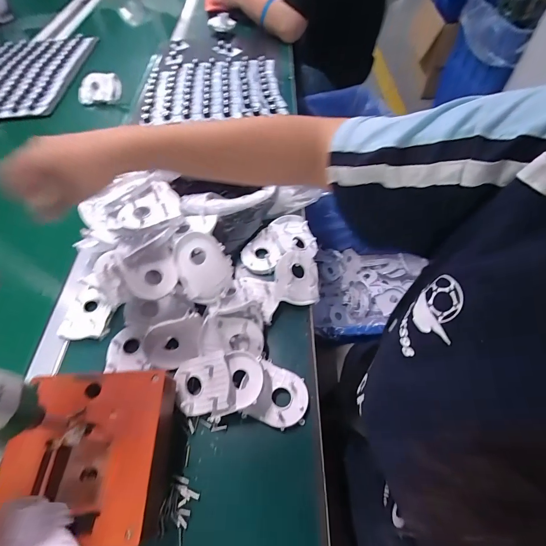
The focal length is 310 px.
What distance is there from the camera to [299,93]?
1158 mm

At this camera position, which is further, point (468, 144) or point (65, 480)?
point (65, 480)

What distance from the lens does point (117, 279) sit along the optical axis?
41.1cm

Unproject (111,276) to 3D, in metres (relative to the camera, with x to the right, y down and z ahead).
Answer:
(-0.216, 0.004, 0.413)

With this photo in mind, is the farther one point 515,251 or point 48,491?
point 48,491

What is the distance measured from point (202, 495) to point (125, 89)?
151.0 cm

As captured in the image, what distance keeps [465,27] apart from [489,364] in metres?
1.62

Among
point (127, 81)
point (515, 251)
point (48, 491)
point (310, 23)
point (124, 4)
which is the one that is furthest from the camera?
point (124, 4)

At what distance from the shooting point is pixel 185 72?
0.81m

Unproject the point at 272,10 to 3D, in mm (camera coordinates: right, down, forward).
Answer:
(-2, -673, 791)

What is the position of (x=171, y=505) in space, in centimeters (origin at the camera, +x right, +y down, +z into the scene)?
(-10.9, 24.8, 32.9)

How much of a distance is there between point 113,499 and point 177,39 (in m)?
1.13

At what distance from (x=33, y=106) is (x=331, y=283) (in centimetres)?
91.6

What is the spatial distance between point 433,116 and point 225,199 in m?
0.30

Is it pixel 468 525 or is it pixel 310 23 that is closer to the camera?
pixel 468 525

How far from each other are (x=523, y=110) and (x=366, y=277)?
755 millimetres

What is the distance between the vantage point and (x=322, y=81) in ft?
3.66

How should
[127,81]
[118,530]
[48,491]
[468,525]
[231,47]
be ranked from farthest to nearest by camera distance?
[127,81] → [231,47] → [48,491] → [118,530] → [468,525]

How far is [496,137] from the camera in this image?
20.8 cm

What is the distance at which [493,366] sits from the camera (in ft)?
0.67

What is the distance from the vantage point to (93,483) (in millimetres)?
318

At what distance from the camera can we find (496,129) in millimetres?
210

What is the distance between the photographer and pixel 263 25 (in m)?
0.85
